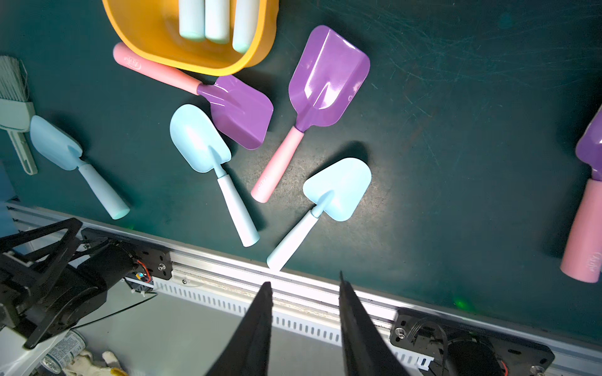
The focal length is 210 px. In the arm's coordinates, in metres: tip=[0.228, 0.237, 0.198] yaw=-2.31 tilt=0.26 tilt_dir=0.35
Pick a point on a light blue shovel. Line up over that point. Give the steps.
Light blue shovel: at (335, 188)
Spot straight below the gripper: (335, 172)
Gap right in the image ≈ 0.002 m
Gap up in the image ≈ -0.021 m
Image right, in the arm's axes = (cos(yaw), sin(yaw)) = (cos(-2.31), sin(-2.31)) = (-0.674, -0.739)
Image up, in the arm's axes = (-sin(yaw), cos(yaw)) = (0.739, -0.674)
Move = gap right * image right + gap up * image up = 0.002 * (-0.674, -0.739) + (-0.021) * (0.739, -0.674) = (-0.017, 0.013) m
Target = tip + move = (0.228, 0.237) + (-0.017, 0.013) = (0.211, 0.250) m
Length of the move = sqrt((-0.017)^2 + 0.013^2) = 0.021 m
Lined up to begin with (within 0.02 m)? 0.021 >= 0.02, so no
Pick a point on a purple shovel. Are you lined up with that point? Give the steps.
Purple shovel: at (241, 106)
Spot straight below the gripper: (335, 172)
Gap right in the image ≈ -0.118 m
Gap up in the image ≈ 0.070 m
Image right, in the arm's axes = (cos(yaw), sin(yaw)) = (cos(-2.31), sin(-2.31)) = (-0.674, -0.739)
Image up, in the arm's axes = (-sin(yaw), cos(yaw)) = (0.739, -0.674)
Move = gap right * image right + gap up * image up = -0.118 * (-0.674, -0.739) + 0.070 * (0.739, -0.674) = (0.131, 0.040) m
Target = tip + move = (0.228, 0.237) + (0.131, 0.040) = (0.359, 0.277) m
Length of the move = sqrt(0.131^2 + 0.040^2) = 0.137 m
Lined up (within 0.02 m)? 0.137 >= 0.02, so no
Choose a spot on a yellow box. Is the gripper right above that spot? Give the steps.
Yellow box: at (143, 20)
Spot straight below the gripper: (335, 172)
Gap right in the image ≈ -0.205 m
Gap up in the image ≈ 0.150 m
Image right, in the arm's axes = (cos(yaw), sin(yaw)) = (cos(-2.31), sin(-2.31)) = (-0.674, -0.739)
Image up, in the arm's axes = (-sin(yaw), cos(yaw)) = (0.739, -0.674)
Move = gap right * image right + gap up * image up = -0.205 * (-0.674, -0.739) + 0.150 * (0.739, -0.674) = (0.249, 0.050) m
Target = tip + move = (0.228, 0.237) + (0.249, 0.050) = (0.477, 0.287) m
Length of the move = sqrt(0.249^2 + 0.050^2) = 0.254 m
Lined up (within 0.02 m)? 0.254 >= 0.02, so no
